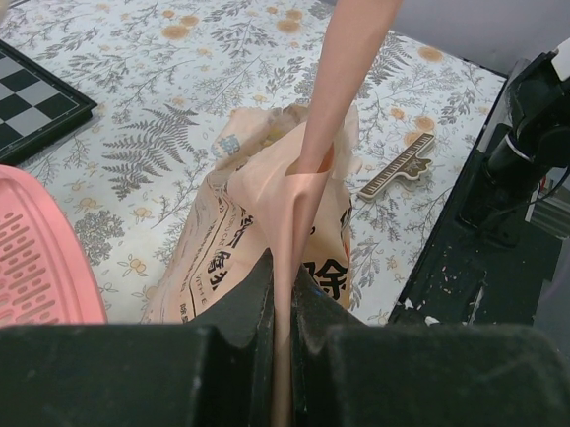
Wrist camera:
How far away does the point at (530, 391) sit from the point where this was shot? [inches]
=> 1.2 in
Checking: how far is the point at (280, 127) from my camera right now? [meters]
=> 0.220 m
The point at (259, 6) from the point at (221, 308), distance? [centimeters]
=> 69.0 cm
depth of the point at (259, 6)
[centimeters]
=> 66.5 cm
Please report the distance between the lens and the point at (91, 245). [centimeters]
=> 37.8 cm
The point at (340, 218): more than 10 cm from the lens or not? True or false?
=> true
